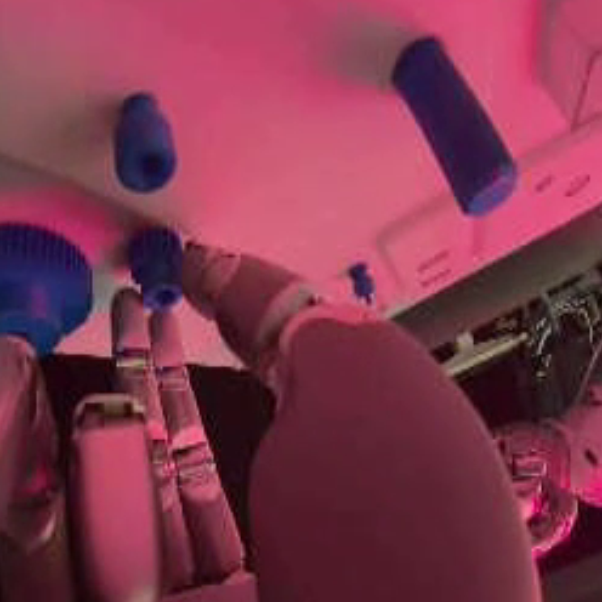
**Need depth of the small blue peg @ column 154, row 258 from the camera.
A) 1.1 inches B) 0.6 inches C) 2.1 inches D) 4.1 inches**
D) 4.1 inches

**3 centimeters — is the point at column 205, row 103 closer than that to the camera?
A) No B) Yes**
A) No

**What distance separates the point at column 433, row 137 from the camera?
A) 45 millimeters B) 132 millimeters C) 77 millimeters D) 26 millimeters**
C) 77 millimeters

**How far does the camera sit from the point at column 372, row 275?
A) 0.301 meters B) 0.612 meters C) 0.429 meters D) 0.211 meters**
D) 0.211 meters

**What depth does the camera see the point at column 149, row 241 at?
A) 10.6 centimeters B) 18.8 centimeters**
A) 10.6 centimeters

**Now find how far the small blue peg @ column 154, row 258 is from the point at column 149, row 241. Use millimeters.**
6 millimeters

